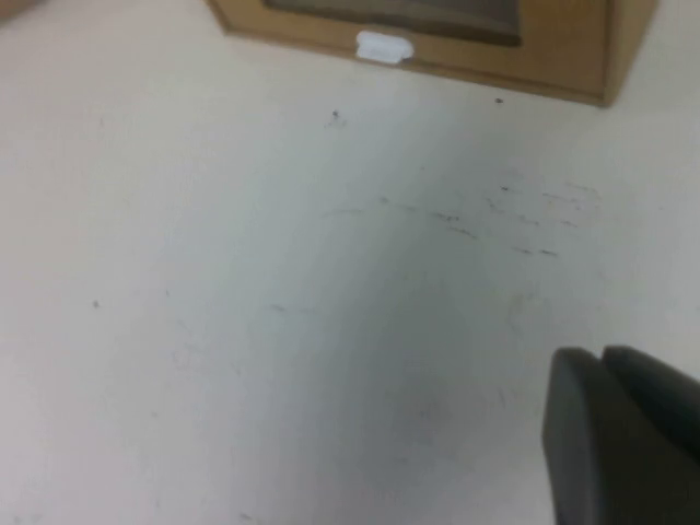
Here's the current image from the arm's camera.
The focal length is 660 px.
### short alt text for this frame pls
Scuffed pale surface seen from a wrist camera

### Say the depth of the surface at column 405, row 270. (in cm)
37.7 cm.

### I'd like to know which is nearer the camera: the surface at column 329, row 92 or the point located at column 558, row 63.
The point located at column 558, row 63.

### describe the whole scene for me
A pale, scuffed surface with dark marks and specks fills most of the view. At the top edge is part of a brown, box-like object with a dark panel and a small white piece on its near edge, and a bit of something brown shows in the top left corner. Dark gripper fingers come in at the bottom right.

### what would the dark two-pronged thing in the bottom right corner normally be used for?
It looks like the robot's gripper, which is used for grasping and holding objects.

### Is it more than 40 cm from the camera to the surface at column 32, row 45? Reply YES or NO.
YES.

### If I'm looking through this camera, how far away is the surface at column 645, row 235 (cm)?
34.8 cm.

